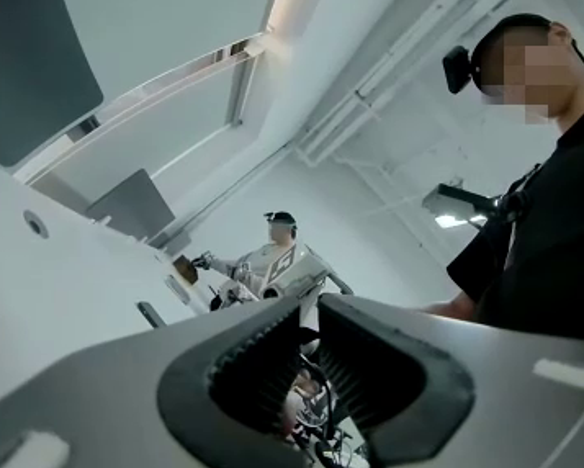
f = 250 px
Is point 324,234 less than 7 m from the camera? Yes or no?

Yes.

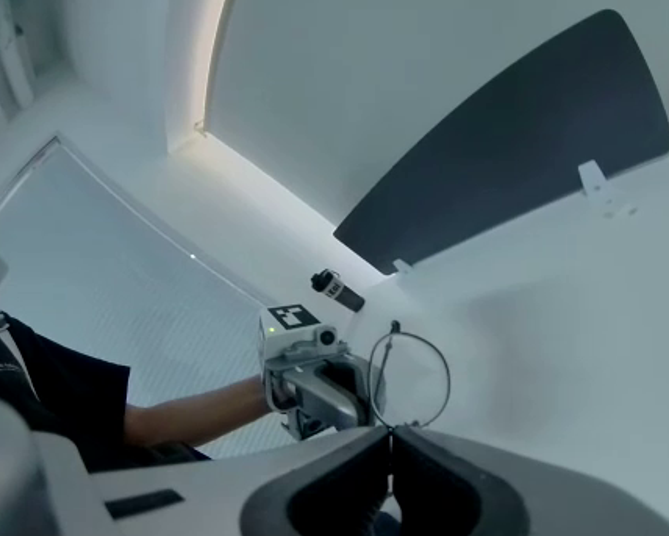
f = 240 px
Is point 418,358 less than 1 m from the camera? Yes or no?

Yes.

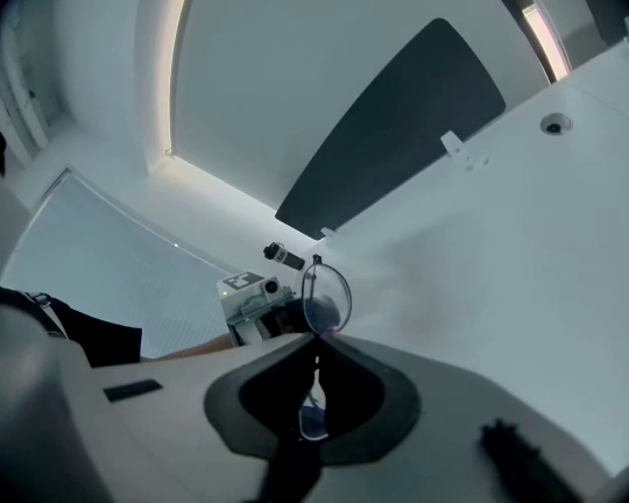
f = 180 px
Is point 177,325 less than 1 m from the camera? Yes or no?

Yes.

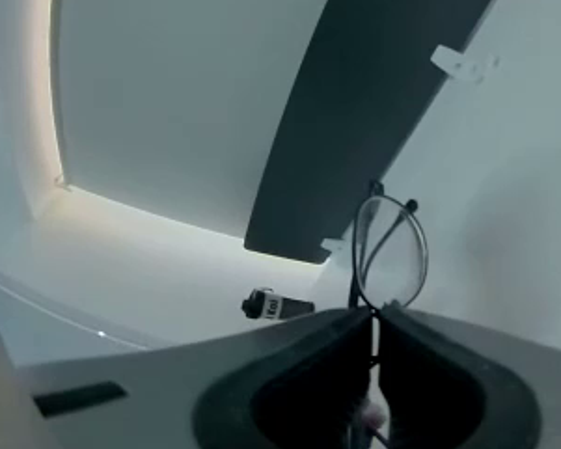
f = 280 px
Is point 539,99 less than 0.4 m from the camera? Yes or no?

Yes.

